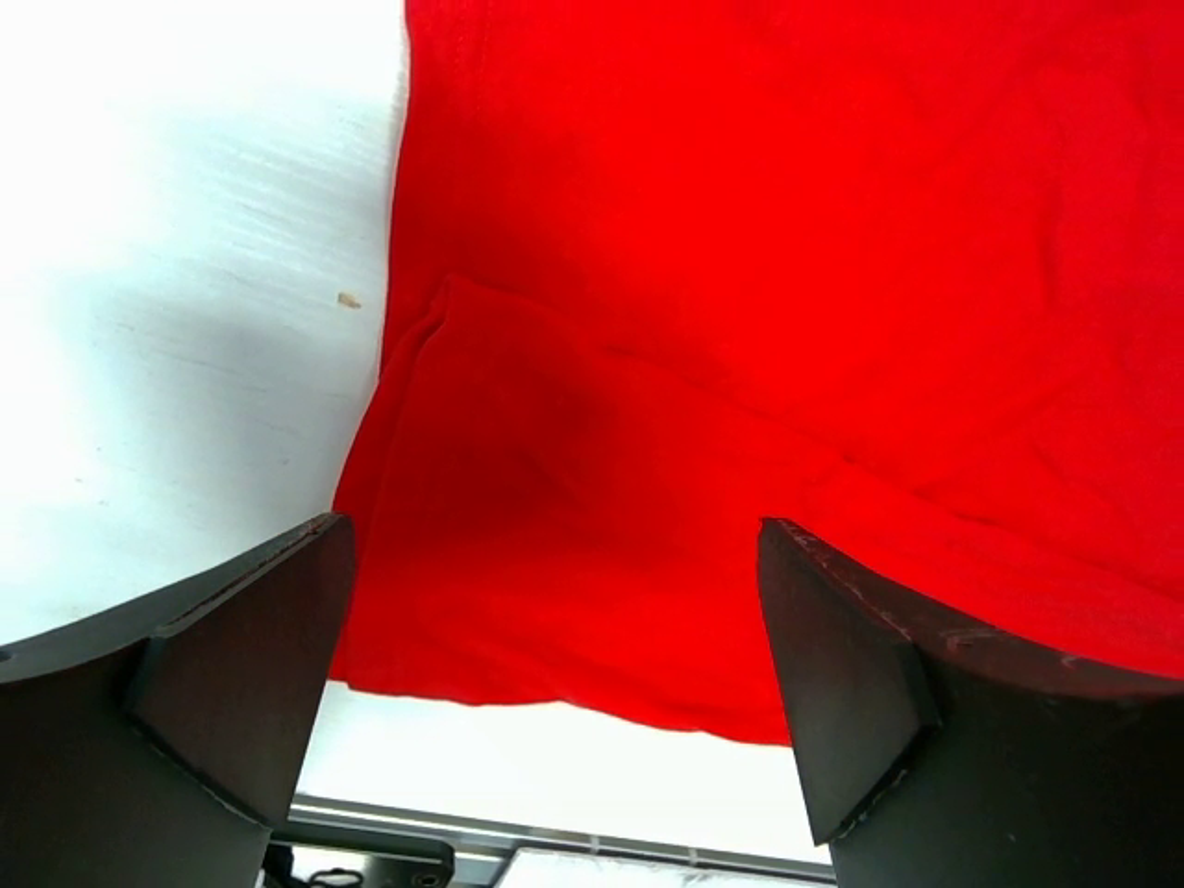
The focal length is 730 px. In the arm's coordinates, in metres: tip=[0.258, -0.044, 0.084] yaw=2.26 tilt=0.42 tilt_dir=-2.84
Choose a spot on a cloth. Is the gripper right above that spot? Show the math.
Cloth: pixel (833, 267)
Where the gripper would land: (519, 391)
Offset right in the picture ≈ 0.091 m
Offset up in the picture ≈ 0.034 m
Picture right, in the arm's axes = (cos(yaw), sin(yaw)) = (cos(2.26), sin(2.26)) = (-0.636, 0.772)
Picture up, in the arm's axes = (-sin(yaw), cos(yaw)) = (-0.772, -0.636)
Move = offset right × picture right + offset up × picture up = 0.091 × (-0.636, 0.772) + 0.034 × (-0.772, -0.636) = (-0.084, 0.049) m
New position = tip + move = (0.258, -0.044) + (-0.084, 0.049) = (0.174, 0.005) m
Distance to move = √((-0.084)² + 0.049²) = 0.097 m
Lined up (within 0.02 m)? 0.097 ≥ 0.02, so no
